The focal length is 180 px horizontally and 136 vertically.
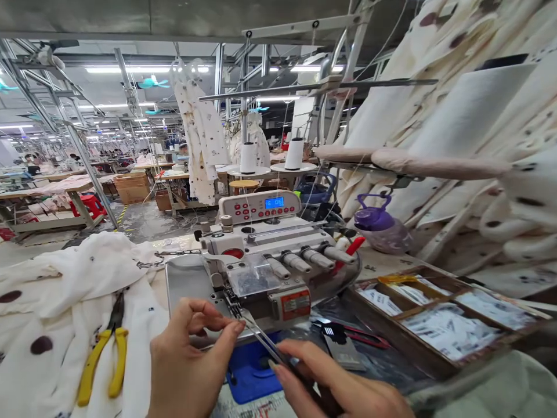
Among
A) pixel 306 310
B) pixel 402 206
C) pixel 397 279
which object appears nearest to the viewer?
pixel 306 310

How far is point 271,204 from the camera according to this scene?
35.6cm

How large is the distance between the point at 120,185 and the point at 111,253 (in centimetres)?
320.0

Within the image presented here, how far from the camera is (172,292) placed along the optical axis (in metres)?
0.290

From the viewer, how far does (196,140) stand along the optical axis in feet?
3.615

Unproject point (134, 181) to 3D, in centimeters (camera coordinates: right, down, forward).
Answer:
(-233.4, -62.9, 245.3)

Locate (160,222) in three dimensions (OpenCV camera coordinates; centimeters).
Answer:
(-137.4, 22.1, 189.1)

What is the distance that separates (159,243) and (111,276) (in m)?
0.239

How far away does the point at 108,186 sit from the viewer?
2955 mm

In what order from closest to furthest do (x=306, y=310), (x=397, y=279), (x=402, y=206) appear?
1. (x=306, y=310)
2. (x=397, y=279)
3. (x=402, y=206)

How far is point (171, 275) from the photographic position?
304 millimetres

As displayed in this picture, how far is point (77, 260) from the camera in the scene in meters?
0.267

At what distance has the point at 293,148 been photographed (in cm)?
56.8

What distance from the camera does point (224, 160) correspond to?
1.159 meters

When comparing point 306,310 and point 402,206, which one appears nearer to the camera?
point 306,310

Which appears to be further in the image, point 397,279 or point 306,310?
point 397,279

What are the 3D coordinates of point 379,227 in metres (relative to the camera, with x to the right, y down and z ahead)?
(0.219, 0.058, 0.546)

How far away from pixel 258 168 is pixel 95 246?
20.48 inches

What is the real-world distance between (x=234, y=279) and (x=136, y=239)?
2.123 meters

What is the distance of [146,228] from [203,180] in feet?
4.044

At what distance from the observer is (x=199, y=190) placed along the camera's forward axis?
49.85 inches

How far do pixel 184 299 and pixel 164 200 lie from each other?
2228 mm
